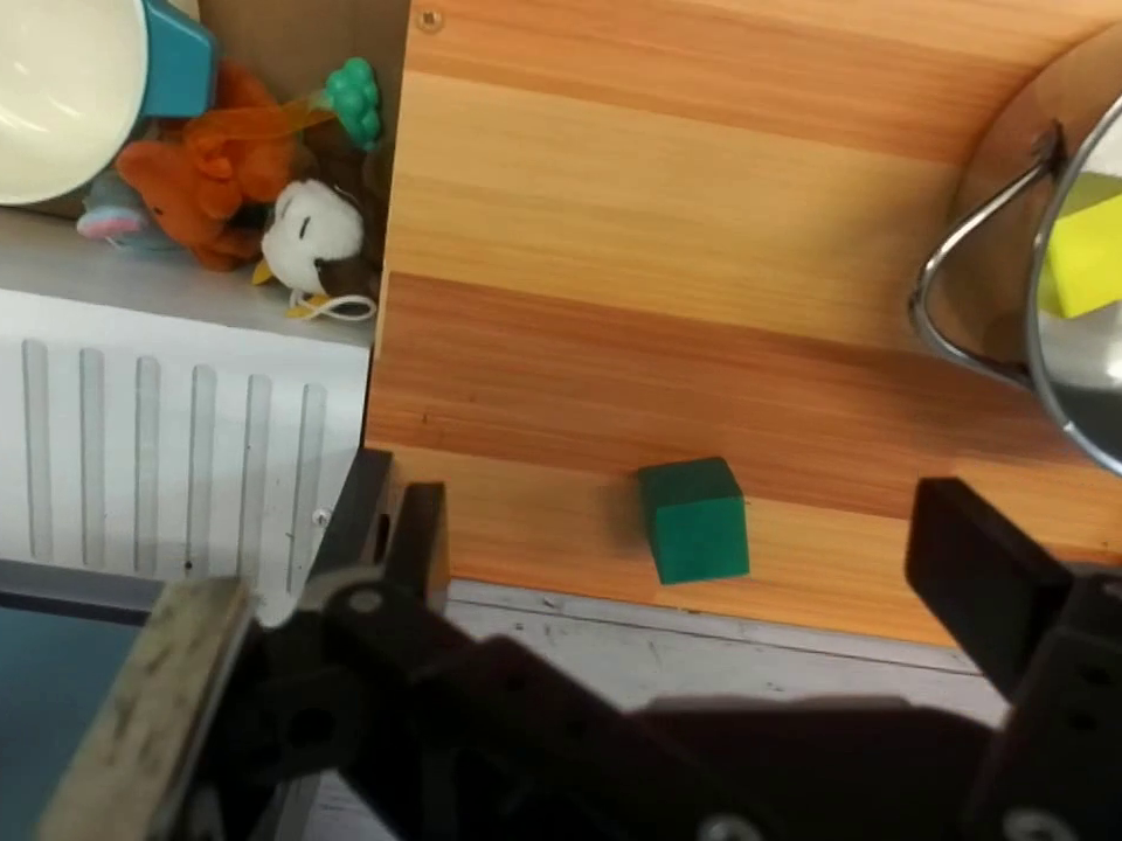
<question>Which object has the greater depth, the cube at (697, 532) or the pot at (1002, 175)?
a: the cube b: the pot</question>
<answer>a: the cube</answer>
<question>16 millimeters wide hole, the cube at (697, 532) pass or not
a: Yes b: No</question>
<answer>b: No</answer>
